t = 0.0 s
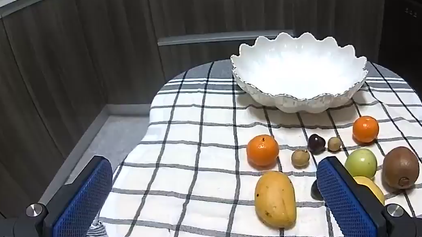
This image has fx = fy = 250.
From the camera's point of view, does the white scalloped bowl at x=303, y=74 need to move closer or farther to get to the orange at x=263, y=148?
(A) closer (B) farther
(A) closer

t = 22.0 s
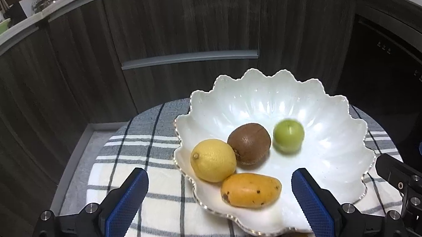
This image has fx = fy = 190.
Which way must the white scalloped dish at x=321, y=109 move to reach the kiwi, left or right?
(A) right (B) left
(B) left

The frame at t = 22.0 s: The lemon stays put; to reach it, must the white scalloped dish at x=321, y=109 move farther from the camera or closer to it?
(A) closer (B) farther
(A) closer

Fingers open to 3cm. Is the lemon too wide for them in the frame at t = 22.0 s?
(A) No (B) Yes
(B) Yes

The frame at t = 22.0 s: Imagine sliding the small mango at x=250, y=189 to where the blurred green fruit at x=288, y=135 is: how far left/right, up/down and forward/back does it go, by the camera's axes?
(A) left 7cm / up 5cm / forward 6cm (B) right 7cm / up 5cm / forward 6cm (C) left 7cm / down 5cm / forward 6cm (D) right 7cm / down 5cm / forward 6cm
(B) right 7cm / up 5cm / forward 6cm

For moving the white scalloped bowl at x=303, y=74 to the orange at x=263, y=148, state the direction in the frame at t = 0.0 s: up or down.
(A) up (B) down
(B) down

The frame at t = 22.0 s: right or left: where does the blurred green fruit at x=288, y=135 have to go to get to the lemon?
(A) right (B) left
(B) left

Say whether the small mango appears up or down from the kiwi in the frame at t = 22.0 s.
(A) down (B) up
(A) down

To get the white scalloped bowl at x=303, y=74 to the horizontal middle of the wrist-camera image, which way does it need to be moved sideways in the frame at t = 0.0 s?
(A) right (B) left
(B) left

